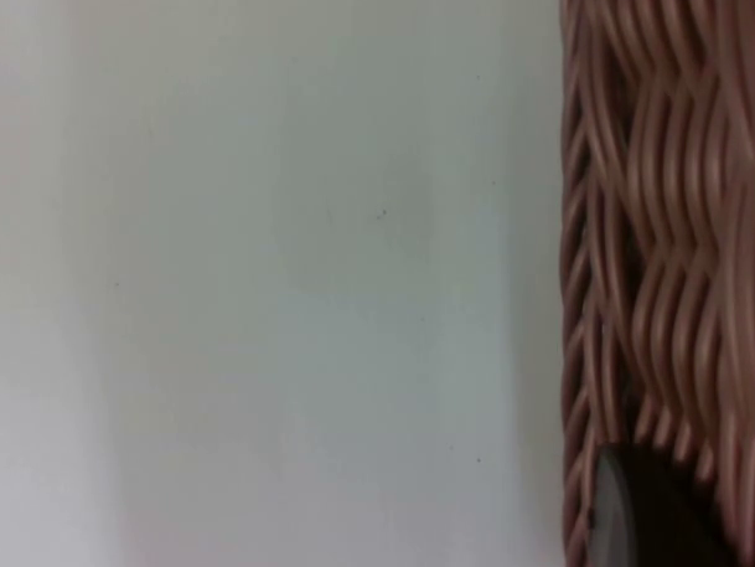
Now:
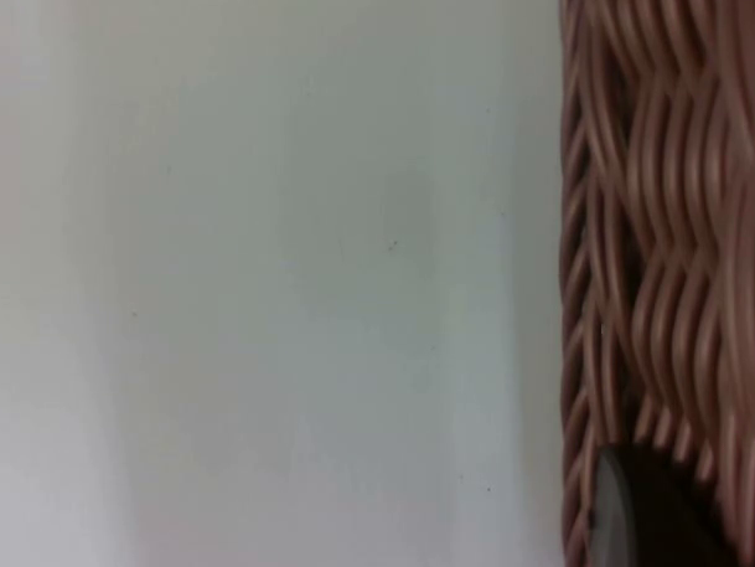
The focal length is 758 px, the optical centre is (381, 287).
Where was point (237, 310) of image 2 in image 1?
[224, 282]
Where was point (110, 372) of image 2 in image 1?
[96, 345]
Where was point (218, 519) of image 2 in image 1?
[208, 492]
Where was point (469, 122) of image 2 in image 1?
[459, 89]
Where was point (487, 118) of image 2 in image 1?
[478, 85]
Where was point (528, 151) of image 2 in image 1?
[520, 120]
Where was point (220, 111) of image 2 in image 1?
[204, 76]
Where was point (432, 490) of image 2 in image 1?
[423, 462]
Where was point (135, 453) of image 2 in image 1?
[122, 426]
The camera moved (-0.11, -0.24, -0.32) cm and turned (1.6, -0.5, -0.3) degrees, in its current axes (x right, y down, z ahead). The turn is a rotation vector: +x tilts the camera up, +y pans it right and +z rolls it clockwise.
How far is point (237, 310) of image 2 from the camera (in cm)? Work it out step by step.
Same point in image 1: (224, 282)
Lens distortion: small
Without the rotation = (224, 282) rotated by (-1.6, 0.5, 0.3) degrees = (231, 302)
Parallax in y = 302 - 310 = -8 px, too small to triangulate
Depth by eye ≈ 22.8 cm
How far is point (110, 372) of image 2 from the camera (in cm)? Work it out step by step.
Same point in image 1: (96, 345)
Lens distortion: small
Without the rotation = (96, 345) rotated by (-1.6, 0.5, 0.3) degrees = (102, 365)
Parallax in x = 102 - 110 = -8 px, too small to triangulate
Depth by eye ≈ 21.7 cm
